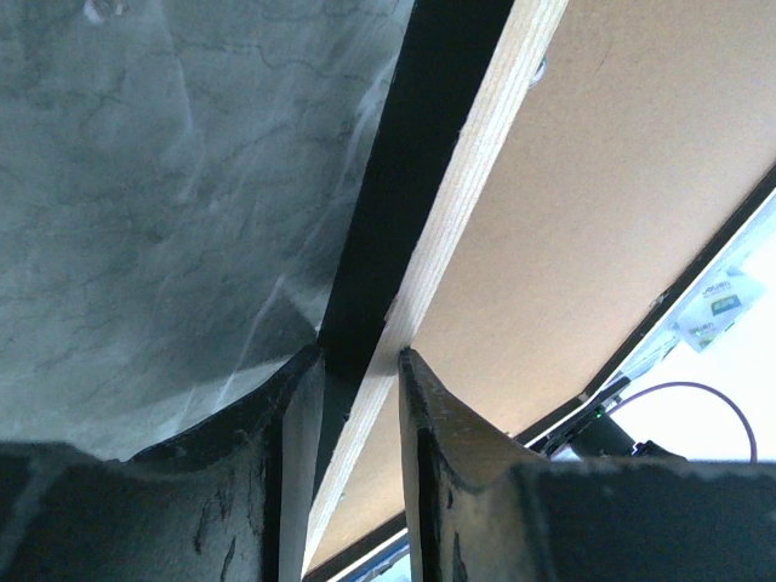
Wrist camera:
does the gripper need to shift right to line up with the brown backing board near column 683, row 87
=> Yes.
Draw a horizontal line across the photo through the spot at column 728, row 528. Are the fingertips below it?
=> No.
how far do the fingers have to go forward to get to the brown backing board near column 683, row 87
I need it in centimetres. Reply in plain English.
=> The fingertips would draw even with the brown backing board near column 683, row 87 after a forward move of 8.1 cm.
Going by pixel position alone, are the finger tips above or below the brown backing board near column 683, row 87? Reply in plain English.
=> The finger tips appear below the brown backing board near column 683, row 87 in the photo.
